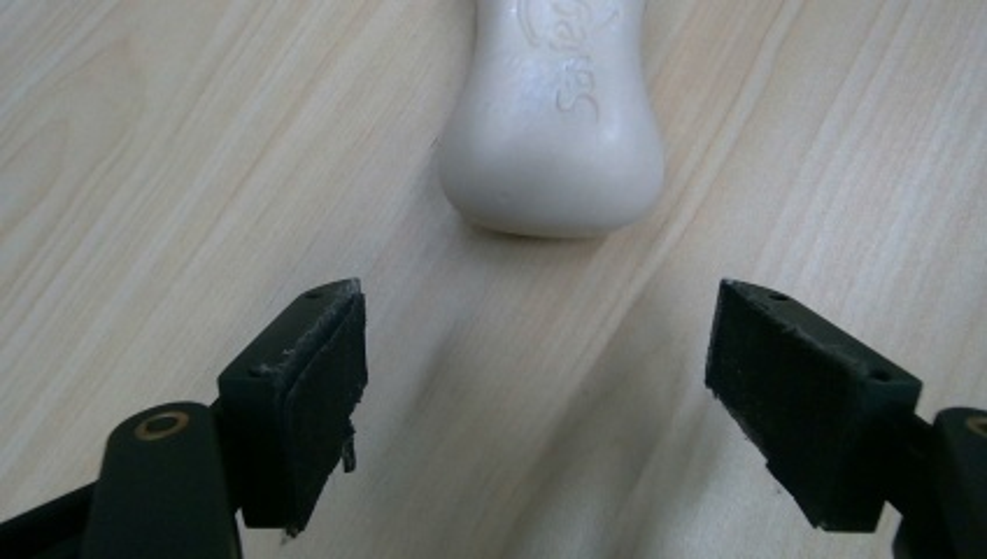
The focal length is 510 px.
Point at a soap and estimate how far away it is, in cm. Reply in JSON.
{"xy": [555, 115], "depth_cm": 10.7}
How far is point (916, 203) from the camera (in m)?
0.128
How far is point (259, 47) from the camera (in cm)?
15.2
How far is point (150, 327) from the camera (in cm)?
13.6
